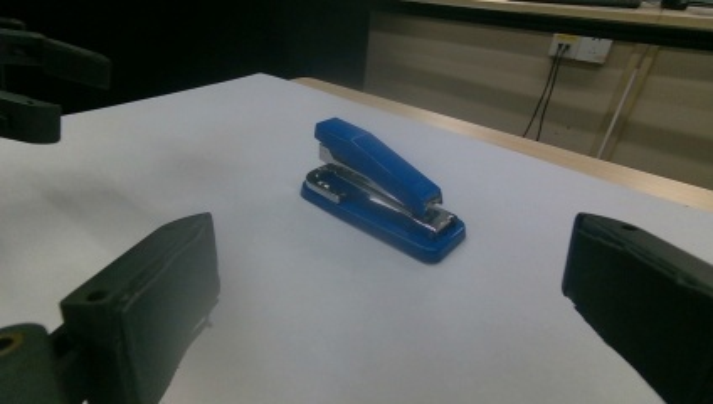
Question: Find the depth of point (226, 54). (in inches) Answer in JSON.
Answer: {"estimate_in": 36.5}

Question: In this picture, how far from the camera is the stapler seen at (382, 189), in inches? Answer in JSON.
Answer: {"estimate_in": 10.5}

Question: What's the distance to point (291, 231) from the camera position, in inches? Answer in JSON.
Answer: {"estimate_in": 10.5}

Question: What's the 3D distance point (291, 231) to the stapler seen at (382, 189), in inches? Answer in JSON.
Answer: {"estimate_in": 2.9}

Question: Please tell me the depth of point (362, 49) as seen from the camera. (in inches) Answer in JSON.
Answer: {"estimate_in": 52.6}

